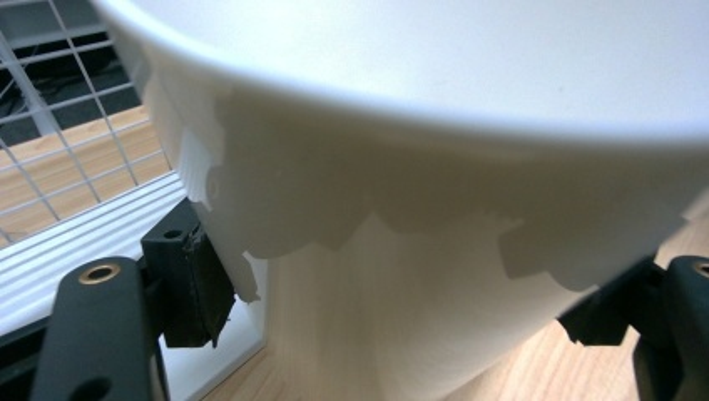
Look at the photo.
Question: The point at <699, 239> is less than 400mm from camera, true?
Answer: yes

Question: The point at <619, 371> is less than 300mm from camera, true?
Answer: yes

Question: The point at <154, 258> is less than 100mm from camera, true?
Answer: yes

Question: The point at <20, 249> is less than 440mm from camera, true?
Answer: yes

